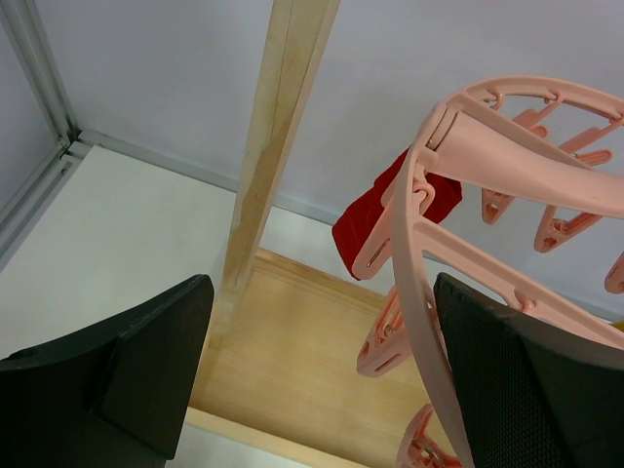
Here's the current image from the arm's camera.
The surface at <95, 229> has a depth from the camera of 539 mm.
The surface at <26, 31> has a depth from the camera of 468 mm.
The surface at <412, 234> has a depth from the camera of 159 mm.
The surface at <241, 186> has a depth from the camera of 199 mm.
The surface at <479, 197> has a depth from the camera of 575 mm.
The surface at <399, 438> has a depth from the camera of 512 mm.
The surface at <596, 351> sits 74 mm from the camera.
